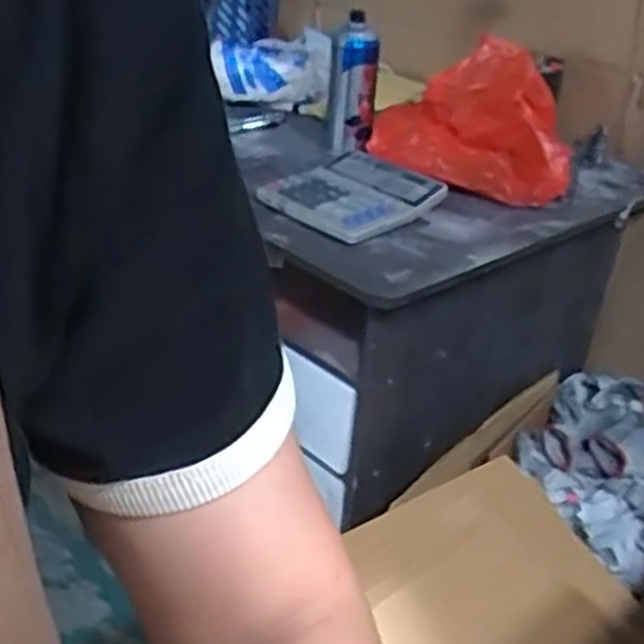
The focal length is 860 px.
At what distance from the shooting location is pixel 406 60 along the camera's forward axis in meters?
1.606

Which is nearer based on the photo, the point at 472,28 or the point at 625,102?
the point at 625,102

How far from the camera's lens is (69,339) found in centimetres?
21.9

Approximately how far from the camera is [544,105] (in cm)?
114.2

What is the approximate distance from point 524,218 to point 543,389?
0.406m

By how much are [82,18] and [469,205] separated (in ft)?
3.191

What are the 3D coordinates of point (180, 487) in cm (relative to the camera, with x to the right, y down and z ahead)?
(-4.2, 4.9, 25.2)

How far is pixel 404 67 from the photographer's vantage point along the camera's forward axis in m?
1.610

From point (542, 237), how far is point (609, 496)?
0.391 m

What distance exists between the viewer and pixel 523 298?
1.258m

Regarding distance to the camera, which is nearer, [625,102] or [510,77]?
[510,77]

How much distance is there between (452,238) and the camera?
1.039 metres

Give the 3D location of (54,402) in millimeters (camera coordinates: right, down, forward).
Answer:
(-70, 21, 223)

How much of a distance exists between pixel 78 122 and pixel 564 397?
1.314 metres

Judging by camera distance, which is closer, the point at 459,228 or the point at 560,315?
the point at 459,228

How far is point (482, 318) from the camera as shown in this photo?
1203 mm

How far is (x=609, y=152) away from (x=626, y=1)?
224mm

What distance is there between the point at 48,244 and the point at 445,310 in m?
0.862

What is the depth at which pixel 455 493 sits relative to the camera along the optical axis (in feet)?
3.796

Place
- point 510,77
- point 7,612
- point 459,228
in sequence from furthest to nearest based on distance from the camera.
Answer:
point 510,77 > point 459,228 > point 7,612

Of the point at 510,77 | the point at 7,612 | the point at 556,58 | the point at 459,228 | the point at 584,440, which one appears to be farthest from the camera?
the point at 556,58

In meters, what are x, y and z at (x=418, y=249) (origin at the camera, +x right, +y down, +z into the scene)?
(0.113, -0.085, 1.015)

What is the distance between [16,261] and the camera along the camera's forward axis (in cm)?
20.0
